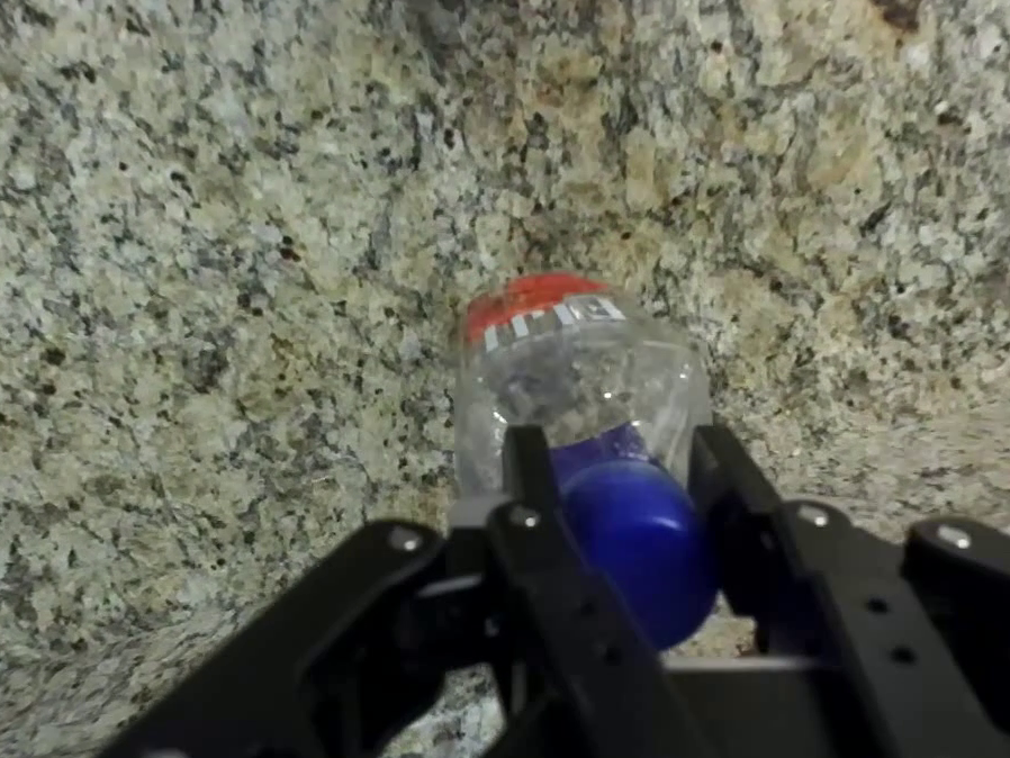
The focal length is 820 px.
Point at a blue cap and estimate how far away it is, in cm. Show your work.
Location: (634, 524)
Edges: (592, 466), (705, 616)
Size in pixels = √((705 - 592)² + (616 - 466)²) = 188 px
Real size ≈ 3.3 cm
Distance = focal length × real size / size in pixels = 820 × 3.3 / 188 = 14.4 cm
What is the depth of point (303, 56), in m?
0.30
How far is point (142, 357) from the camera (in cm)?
33.7
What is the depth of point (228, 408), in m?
0.34
